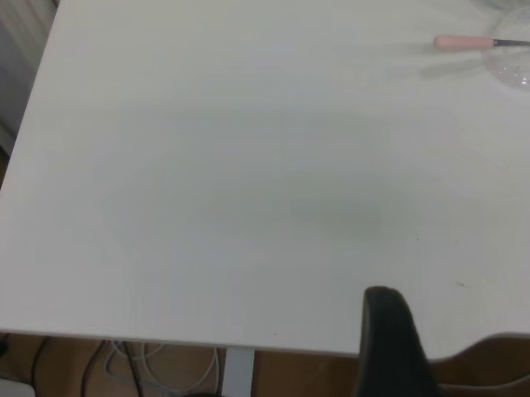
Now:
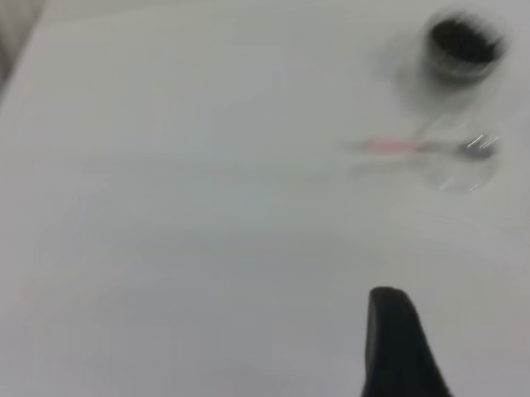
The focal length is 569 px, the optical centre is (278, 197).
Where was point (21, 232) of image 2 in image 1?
[87, 163]
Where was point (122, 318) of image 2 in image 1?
[191, 240]
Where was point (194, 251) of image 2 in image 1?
[257, 171]
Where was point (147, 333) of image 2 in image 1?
[217, 253]
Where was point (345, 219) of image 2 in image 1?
[412, 129]
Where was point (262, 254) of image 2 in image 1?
[326, 171]
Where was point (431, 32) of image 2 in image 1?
out of view
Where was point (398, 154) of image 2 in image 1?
[467, 55]
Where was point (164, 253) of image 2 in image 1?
[227, 176]
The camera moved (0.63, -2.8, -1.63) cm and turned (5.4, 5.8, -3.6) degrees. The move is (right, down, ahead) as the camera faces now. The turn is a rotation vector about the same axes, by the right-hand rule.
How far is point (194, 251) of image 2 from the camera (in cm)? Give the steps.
In image 1: (257, 171)
Lens distortion: small
Without the rotation = (257, 171) rotated by (-5.4, -5.8, 3.6) degrees = (199, 222)
Shift in y = 222 - 251 = -29 px
Pixels from centre = 222 - 197 = 25 px
Depth = (focal length × move down - pixels from centre × move ahead) / shift = (569 × (-2.8) - 25 × (-1.63)) / (-29) = (-1593.2 - (-40.75)) / (-29) = -1552.45 / (-29) = 53.5 cm
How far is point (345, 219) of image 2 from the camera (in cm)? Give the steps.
In image 1: (412, 129)
Lens distortion: small
Without the rotation = (412, 129) rotated by (-5.4, -5.8, 3.6) degrees = (354, 190)
Shift in y = 190 - 219 = -29 px
Pixels from centre = 190 - 197 = -7 px
Depth = (focal length × move down - pixels from centre × move ahead) / shift = (569 × (-2.8) - (-7) × (-1.63)) / (-29) = (-1593.2 - 11.41) / (-29) = -1604.61 / (-29) = 55.3 cm
